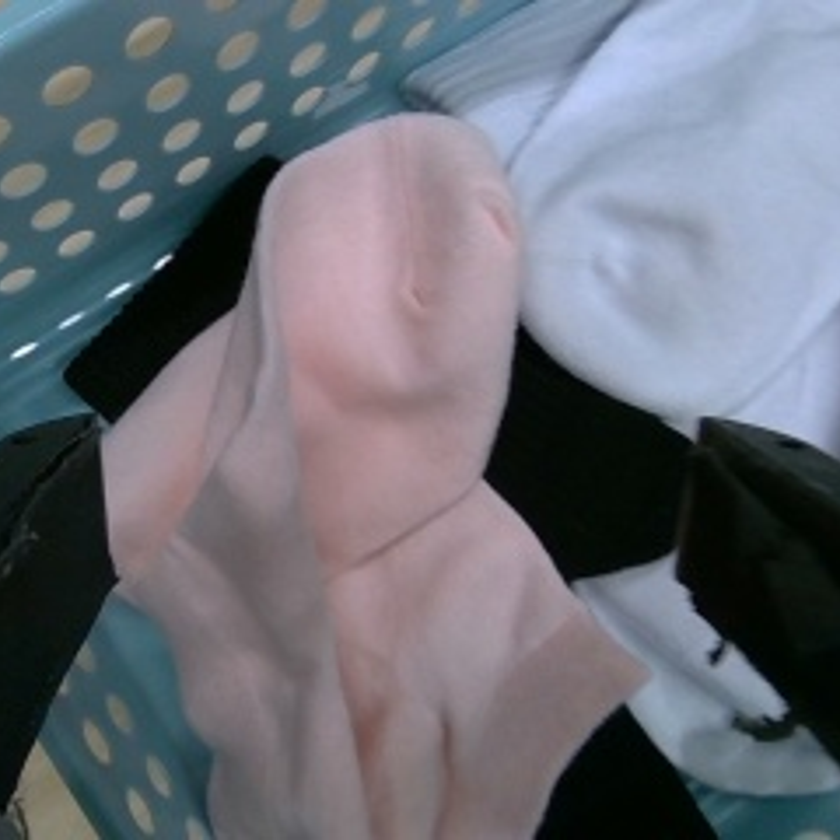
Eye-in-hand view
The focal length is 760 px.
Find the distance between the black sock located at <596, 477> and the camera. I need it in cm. Approximately 16.2 cm.
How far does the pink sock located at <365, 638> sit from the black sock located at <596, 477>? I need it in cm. Approximately 6.0 cm.
